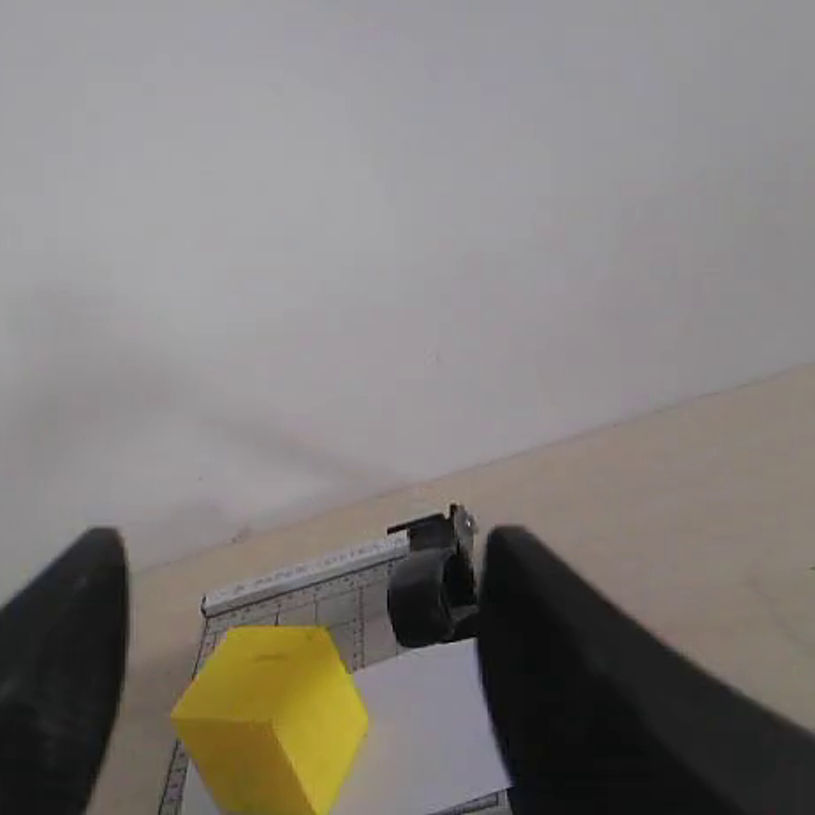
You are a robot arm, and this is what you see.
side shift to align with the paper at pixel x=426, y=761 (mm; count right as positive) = 57
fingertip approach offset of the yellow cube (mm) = 202
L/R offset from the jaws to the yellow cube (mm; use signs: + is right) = -14
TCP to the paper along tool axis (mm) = 212
